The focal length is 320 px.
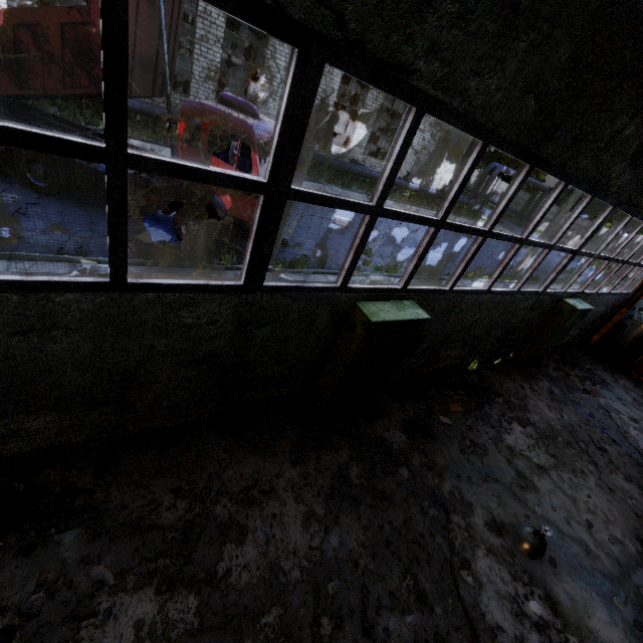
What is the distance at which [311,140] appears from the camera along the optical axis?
8586 millimetres

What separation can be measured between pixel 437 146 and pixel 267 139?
3103cm

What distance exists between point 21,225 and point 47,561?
7.84 m

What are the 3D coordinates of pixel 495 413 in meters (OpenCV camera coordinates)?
(4.38, 2.31, 8.09)

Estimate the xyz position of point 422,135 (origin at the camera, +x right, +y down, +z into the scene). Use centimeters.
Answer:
(989, -1825, 3148)

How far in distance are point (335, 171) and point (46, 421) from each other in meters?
27.0

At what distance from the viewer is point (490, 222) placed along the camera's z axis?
5340mm

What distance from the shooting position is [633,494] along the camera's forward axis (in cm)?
741

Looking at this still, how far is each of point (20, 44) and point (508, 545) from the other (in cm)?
1386

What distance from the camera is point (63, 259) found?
720 cm

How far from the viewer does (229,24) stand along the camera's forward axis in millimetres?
32812

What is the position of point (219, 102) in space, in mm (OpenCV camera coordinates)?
(-2607, -5586, 8219)

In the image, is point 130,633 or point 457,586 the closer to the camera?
point 130,633

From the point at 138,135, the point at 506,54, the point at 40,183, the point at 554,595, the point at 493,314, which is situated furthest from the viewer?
the point at 138,135

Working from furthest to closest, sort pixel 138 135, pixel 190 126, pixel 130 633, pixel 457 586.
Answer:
pixel 190 126, pixel 138 135, pixel 457 586, pixel 130 633

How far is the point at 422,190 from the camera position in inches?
1184

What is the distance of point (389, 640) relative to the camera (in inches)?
150

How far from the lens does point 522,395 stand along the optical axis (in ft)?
30.1

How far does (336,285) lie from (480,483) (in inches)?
191

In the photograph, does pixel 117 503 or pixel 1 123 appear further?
pixel 117 503

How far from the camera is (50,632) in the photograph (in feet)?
9.91

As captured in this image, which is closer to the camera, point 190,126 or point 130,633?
point 130,633

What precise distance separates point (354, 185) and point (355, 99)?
16.5 m
